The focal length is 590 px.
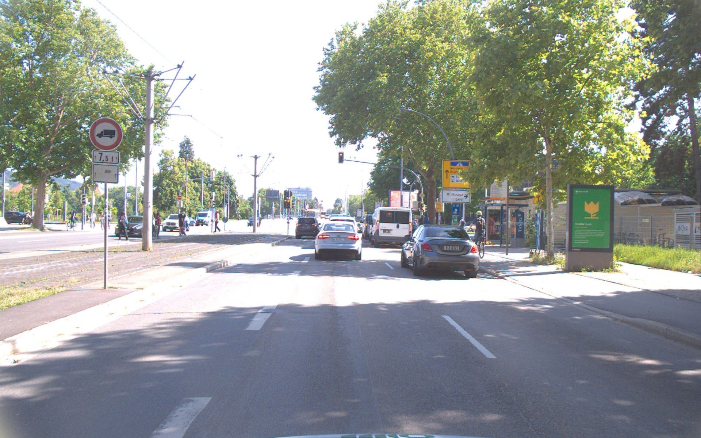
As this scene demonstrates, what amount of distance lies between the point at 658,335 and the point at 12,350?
8.59 m

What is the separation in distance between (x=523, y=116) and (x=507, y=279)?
18.8 ft

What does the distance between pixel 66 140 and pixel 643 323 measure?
46367 mm

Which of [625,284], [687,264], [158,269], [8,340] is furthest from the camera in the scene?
[687,264]

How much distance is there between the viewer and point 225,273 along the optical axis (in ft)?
54.6

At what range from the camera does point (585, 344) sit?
7.71 meters

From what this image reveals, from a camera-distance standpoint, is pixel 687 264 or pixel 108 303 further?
pixel 687 264

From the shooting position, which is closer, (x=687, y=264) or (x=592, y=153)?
(x=687, y=264)

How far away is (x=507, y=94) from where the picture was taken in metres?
19.2

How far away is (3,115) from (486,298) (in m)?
41.2

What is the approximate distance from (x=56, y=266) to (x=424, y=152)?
2614cm

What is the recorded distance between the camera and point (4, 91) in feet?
142

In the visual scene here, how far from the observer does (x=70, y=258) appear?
20.6 meters

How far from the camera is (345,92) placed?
38.6 meters

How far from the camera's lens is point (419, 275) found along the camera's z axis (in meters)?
16.6

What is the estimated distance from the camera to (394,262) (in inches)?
851

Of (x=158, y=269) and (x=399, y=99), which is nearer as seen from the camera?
(x=158, y=269)

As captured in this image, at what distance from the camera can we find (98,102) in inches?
1751

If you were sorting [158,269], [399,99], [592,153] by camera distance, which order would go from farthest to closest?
1. [399,99]
2. [592,153]
3. [158,269]

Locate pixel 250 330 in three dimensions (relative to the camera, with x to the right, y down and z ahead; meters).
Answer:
(-1.46, 1.50, 8.10)

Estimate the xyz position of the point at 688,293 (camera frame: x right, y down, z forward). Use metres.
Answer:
(6.90, 1.55, 12.26)

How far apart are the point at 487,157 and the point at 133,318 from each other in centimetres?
1527

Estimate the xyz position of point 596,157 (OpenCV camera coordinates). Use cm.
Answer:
(847, -194, 2079)
